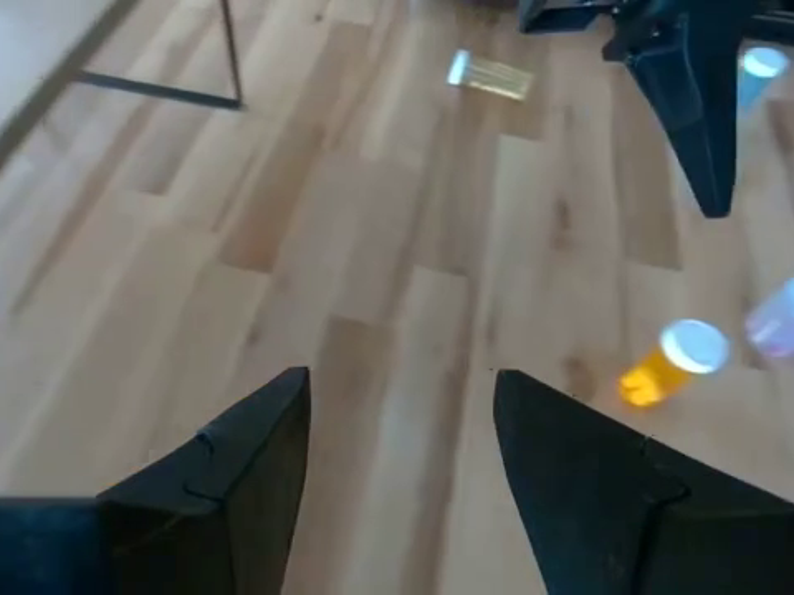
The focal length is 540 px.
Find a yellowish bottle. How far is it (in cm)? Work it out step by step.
Pixel: (495, 75)
Endpoints: (450, 65), (529, 88)
Span in the image = √((529 - 450)² + (88 - 65)²) = 82 px
True span ≈ 6.8 cm
Distance from the camera = focal length × true span / span in the image = 540 × 6.8 / 82 = 44.8 cm
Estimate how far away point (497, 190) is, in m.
0.387
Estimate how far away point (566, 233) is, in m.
0.369
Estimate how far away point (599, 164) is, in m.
0.407
